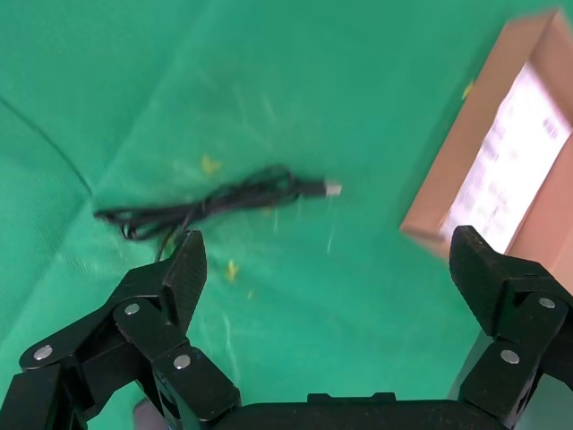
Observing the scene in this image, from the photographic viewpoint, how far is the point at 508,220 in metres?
0.45

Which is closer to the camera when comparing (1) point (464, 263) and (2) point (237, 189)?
(1) point (464, 263)

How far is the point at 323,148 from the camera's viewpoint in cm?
33.3

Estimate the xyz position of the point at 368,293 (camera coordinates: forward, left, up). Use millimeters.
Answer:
(380, -81, -77)

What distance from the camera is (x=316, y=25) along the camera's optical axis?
0.31m

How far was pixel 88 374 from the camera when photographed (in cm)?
9.1

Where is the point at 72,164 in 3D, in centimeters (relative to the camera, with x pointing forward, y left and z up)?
(26.0, 13.9, 3.3)

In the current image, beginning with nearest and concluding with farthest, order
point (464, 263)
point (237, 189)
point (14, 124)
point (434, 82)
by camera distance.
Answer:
1. point (464, 263)
2. point (14, 124)
3. point (237, 189)
4. point (434, 82)

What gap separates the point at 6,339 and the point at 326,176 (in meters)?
0.26

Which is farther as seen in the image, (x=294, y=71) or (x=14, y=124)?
(x=294, y=71)

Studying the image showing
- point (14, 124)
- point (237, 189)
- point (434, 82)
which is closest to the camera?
point (14, 124)

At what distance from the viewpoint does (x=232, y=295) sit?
0.32 meters

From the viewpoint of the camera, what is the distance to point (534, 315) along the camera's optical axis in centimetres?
9.1

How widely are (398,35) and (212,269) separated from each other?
260 mm

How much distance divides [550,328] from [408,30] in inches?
12.96

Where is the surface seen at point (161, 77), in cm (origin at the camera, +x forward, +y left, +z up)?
(27.4, 8.6, 9.5)

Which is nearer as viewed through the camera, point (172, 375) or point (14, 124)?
point (172, 375)

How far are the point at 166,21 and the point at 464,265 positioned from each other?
248mm

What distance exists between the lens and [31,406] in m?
0.07

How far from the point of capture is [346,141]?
342mm

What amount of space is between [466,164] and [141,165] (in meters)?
0.28

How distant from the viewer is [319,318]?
361 mm

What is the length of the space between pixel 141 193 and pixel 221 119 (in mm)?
79
